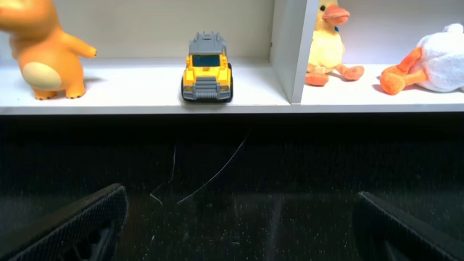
If the orange toy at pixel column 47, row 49 were shoved to the right across the picture, would it head toward the edge or the middle? the middle
Between the yellow truck and the orange toy, which has the smaller pixel column number, counting from the image's left edge: the yellow truck or the orange toy? the orange toy
Should I tell a person facing the camera to turn to their right from the yellow truck to find the yellow duck? no
